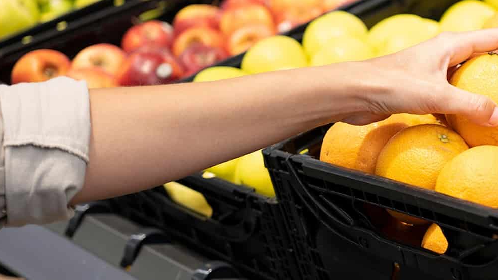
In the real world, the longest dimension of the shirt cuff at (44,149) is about 0.3 feet.
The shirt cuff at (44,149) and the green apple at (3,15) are 2.9 feet apart.
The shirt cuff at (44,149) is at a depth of 3.4 feet.
